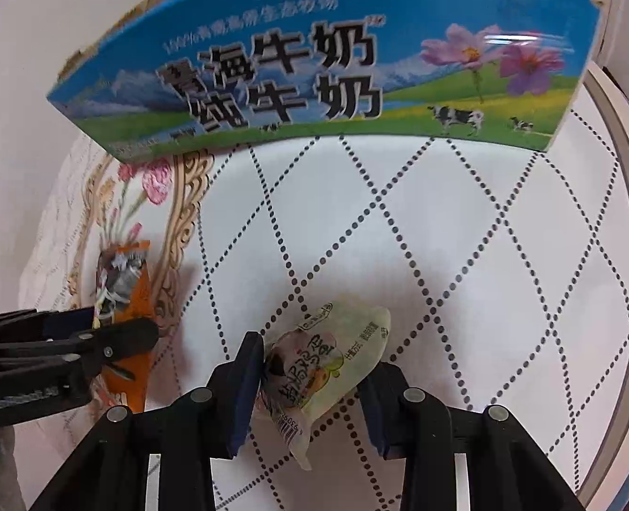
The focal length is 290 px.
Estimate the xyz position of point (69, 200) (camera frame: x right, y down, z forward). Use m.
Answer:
(-0.319, -0.075, 0.273)

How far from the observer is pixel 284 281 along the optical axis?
0.458 feet

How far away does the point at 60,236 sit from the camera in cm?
26.3

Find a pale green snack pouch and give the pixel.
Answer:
(327, 360)

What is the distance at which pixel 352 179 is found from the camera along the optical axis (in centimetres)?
14.4

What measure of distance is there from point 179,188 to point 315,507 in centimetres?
22.3

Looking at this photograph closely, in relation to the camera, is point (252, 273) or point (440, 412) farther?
point (252, 273)

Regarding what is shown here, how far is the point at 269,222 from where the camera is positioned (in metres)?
0.151

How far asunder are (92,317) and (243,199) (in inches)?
4.60

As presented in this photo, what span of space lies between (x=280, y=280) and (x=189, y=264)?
0.068 meters

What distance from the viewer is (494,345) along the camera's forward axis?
0.104m

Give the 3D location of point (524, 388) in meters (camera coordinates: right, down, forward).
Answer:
(0.096, 0.059, 0.096)

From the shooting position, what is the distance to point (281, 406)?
0.093 meters

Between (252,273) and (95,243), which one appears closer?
(252,273)

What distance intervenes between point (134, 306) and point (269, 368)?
84 mm

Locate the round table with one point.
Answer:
[627,238]

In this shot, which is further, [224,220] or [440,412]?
[224,220]

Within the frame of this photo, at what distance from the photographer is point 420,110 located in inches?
4.93

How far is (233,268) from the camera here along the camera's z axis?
0.498ft
